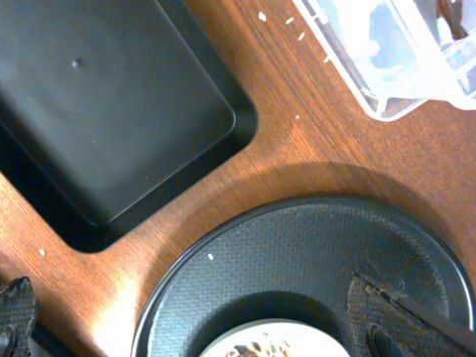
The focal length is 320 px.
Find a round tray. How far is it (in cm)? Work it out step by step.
Location: (267, 269)
Endpoints: (164, 277), (465, 274)
Span in the image = sqrt((465 - 164)^2 + (277 - 274)^2) = 301 px
Real span ≈ 31.0 cm
Distance from the camera = focal length * real span / span in the image = 320 * 31.0 / 301 = 33.0 cm
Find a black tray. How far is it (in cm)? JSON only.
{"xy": [86, 87], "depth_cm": 27.8}
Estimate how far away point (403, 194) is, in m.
0.32
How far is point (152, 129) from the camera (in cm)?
28.9
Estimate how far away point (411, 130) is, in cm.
30.9
